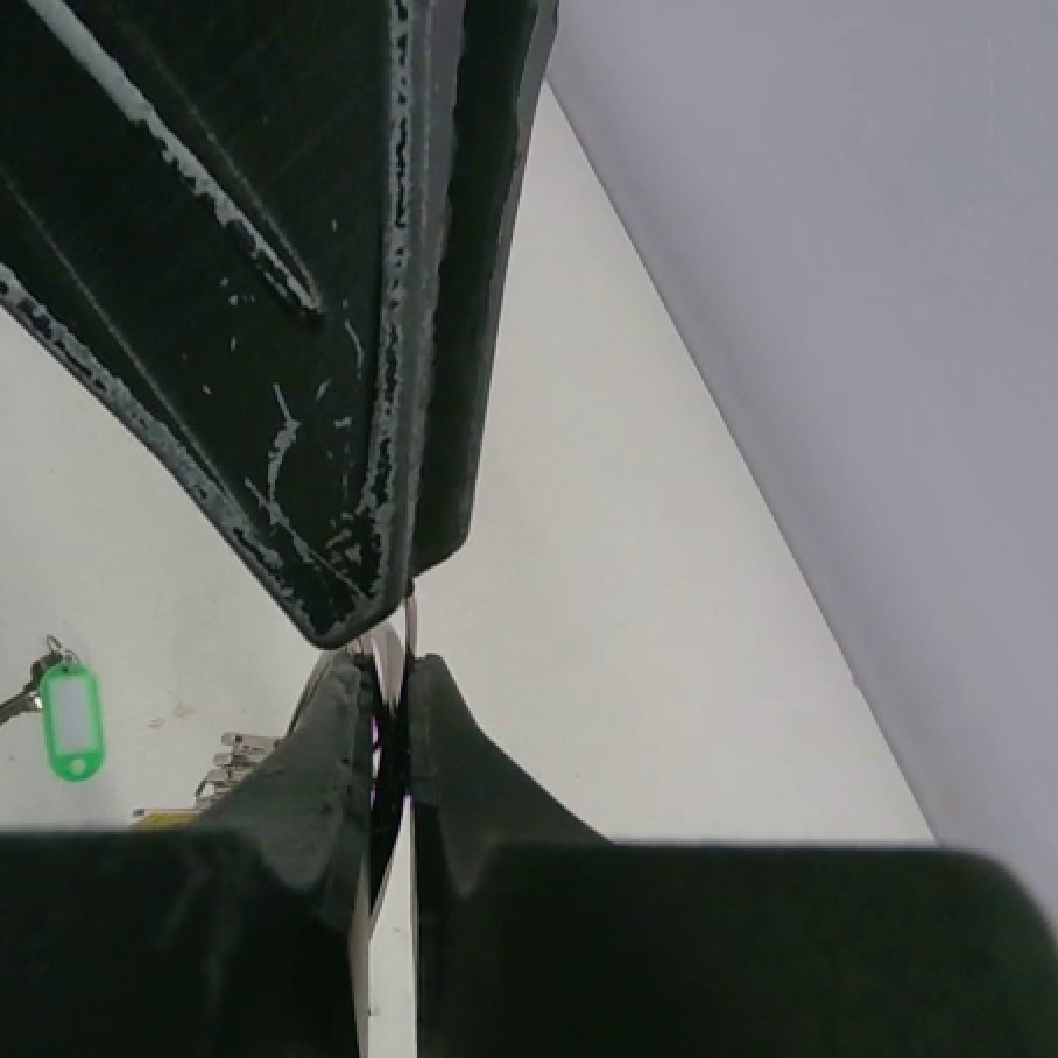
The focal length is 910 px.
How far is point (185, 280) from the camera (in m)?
0.096
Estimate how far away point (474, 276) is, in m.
0.108
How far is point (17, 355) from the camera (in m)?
0.416
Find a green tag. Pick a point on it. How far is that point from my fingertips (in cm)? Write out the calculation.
Where the fingertips would meet: at (395, 673), depth: about 14.9 cm
Green tag: at (66, 688), depth: about 37.0 cm
Forward = object depth - fingertip depth = 37.0 - 14.9 = 22.1 cm
Right of the fingertips: about -13.7 cm
Down from the fingertips: about 3.3 cm
Total distance = sqrt(forward^2 + right^2 + down^2) = sqrt(22.1^2 + (-13.7)^2 + 3.3^2) = 26.2 cm
